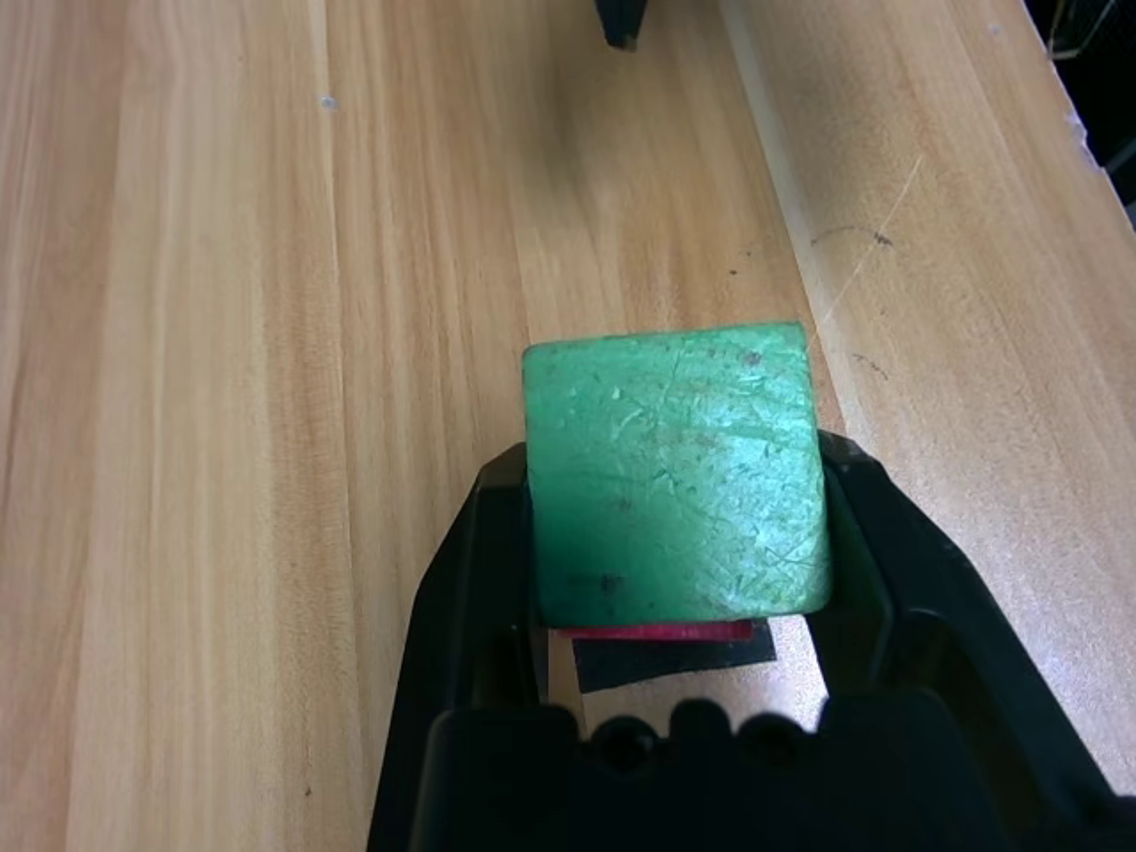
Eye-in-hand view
distance camera the green block
Tell me briefly.
Roughly 9.8 cm.

Does the green block measure wider than 6 cm across? Reply YES or NO.
NO

